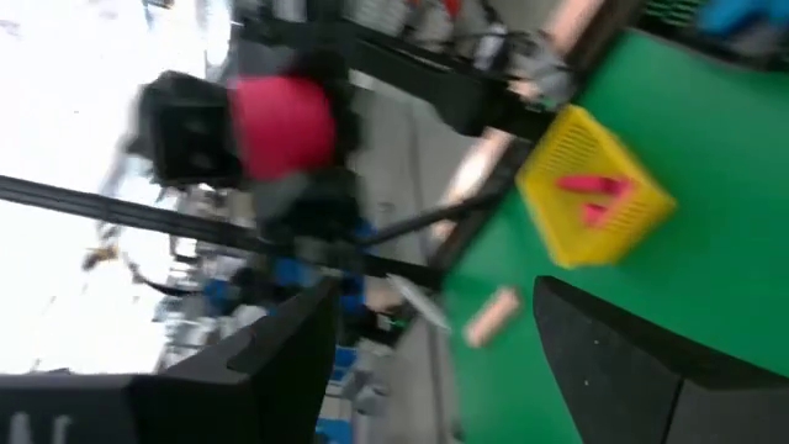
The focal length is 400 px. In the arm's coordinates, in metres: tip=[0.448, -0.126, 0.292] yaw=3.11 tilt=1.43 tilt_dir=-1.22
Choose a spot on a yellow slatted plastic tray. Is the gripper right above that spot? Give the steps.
Yellow slatted plastic tray: pixel (580, 148)
Spot straight below the gripper: right of the picture
Offset right in the picture ~ -0.085 m
Offset up in the picture ~ 0.334 m
Picture right, in the arm's axes = (cos(yaw), sin(yaw)) = (cos(3.11), sin(3.11)) = (-1.000, 0.032)
Picture up, in the arm's axes = (-sin(yaw), cos(yaw)) = (-0.032, -1.000)
Move = offset right * picture right + offset up * picture up = -0.085 * (-1.000, 0.032) + 0.334 * (-0.032, -1.000) = (0.074, -0.337) m
Goal = tip + move = (0.448, -0.126) + (0.074, -0.337) = (0.522, -0.463) m
Distance to move = sqrt(0.074**2 + (-0.337)**2) = 0.345 m
Lined up (within 0.02 m)? 0.345 >= 0.02, so no
